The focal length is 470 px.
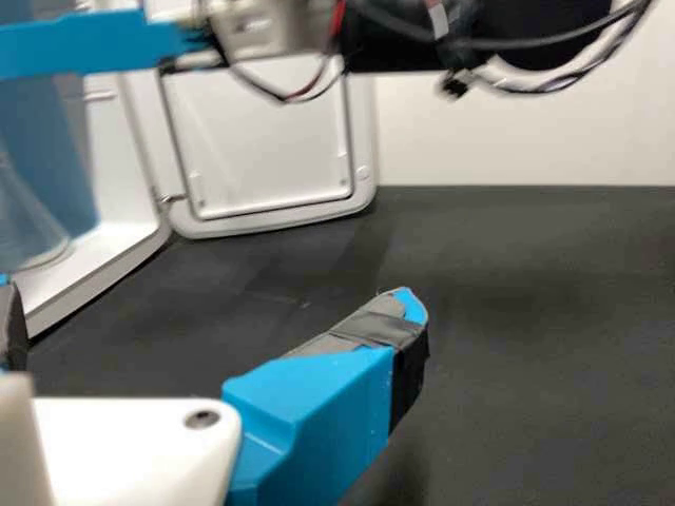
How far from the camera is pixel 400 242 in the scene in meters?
0.548

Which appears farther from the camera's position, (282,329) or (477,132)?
(477,132)

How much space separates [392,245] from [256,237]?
0.181 metres

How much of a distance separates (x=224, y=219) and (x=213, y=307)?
17.8cm

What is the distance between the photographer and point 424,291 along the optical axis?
0.445 m

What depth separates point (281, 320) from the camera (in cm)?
42.4

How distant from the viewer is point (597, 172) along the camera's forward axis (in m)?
0.652

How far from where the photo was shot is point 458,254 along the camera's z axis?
0.508 meters

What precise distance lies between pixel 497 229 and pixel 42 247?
512mm

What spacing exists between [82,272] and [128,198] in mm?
127

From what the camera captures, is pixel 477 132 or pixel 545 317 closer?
pixel 545 317

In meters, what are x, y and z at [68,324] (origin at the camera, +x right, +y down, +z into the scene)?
(-0.257, 0.067, 0.459)

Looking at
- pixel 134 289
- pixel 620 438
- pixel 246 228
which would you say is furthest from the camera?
pixel 246 228

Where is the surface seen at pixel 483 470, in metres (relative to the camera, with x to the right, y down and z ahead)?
(0.082, 0.119, 0.264)

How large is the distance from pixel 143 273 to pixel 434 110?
0.447m

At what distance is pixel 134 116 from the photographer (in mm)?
546

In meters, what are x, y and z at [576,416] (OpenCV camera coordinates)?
(0.147, 0.099, 0.292)

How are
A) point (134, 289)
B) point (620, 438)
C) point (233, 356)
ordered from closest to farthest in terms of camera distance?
point (620, 438), point (233, 356), point (134, 289)

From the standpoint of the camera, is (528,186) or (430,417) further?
(528,186)

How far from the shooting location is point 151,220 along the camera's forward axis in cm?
59.3

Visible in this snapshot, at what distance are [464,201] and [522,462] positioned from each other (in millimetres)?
434

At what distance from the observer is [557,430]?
284 mm

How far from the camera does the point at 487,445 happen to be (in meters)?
0.279
